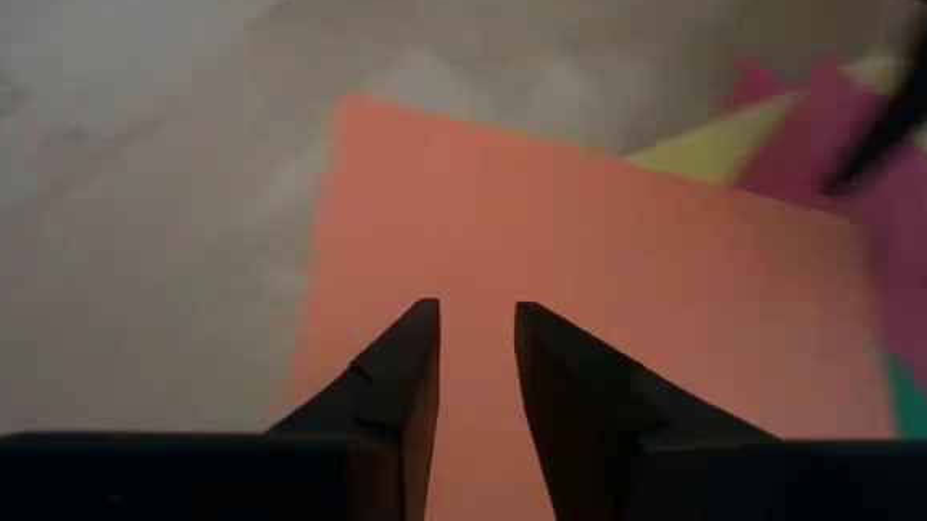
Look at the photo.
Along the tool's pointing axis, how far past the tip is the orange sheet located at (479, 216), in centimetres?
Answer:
approx. 7.5 centimetres
